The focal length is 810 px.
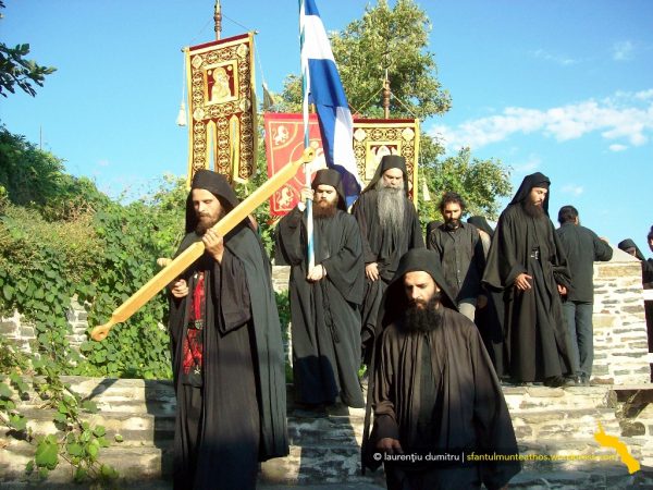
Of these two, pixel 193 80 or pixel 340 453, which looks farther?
pixel 193 80

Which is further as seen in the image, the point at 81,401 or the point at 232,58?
the point at 232,58

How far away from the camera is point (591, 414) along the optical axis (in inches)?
301

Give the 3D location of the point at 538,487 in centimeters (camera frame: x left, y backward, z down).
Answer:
(-175, -667, 200)

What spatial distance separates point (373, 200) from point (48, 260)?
3731 millimetres

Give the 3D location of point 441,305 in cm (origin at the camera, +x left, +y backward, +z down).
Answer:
(-68, -481, 36)

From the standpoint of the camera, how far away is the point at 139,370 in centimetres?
989

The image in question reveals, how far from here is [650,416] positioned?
11.1 m

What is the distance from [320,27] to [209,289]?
378 cm

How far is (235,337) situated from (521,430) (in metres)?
3.30

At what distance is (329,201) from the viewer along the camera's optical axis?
762 cm

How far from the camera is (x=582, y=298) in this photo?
388 inches

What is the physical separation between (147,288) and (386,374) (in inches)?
65.8

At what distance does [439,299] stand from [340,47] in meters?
26.8

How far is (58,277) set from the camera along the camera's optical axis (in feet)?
30.5

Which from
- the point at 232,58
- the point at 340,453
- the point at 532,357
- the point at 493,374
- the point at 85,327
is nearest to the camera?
the point at 493,374

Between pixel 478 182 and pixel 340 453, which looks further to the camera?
pixel 478 182

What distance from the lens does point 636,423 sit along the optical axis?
10875 millimetres

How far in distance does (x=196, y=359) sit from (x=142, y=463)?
1317 millimetres

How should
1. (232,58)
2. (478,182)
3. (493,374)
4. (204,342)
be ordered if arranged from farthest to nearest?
(478,182), (232,58), (204,342), (493,374)

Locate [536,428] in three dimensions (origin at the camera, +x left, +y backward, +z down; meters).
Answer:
(-1.93, -7.44, 1.69)

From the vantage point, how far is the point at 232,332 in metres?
5.39

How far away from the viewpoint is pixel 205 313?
214 inches
